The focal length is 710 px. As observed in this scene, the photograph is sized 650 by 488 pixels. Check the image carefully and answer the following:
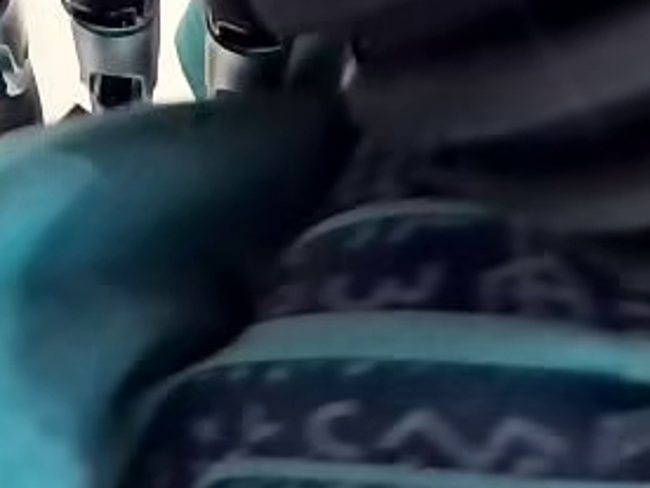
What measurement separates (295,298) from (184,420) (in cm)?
2.0

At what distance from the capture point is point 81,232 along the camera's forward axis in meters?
0.10

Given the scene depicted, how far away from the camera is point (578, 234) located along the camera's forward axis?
75 mm

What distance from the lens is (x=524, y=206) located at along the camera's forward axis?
0.07m

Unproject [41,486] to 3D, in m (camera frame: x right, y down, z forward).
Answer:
(-0.036, 0.031, 0.087)

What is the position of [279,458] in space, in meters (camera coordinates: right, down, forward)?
(-0.005, 0.024, 0.078)

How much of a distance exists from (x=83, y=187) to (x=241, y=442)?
4.5 cm

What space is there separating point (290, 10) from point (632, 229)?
40 mm

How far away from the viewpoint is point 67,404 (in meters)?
0.09

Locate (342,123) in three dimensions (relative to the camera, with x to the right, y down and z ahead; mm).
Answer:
(2, -19, 115)

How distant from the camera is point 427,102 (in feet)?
0.24

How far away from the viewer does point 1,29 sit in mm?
140

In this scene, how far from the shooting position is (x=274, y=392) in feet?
0.27

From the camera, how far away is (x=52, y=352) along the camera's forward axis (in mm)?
92

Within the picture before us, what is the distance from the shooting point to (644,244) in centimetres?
7.1

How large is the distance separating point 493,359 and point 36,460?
5.8 centimetres
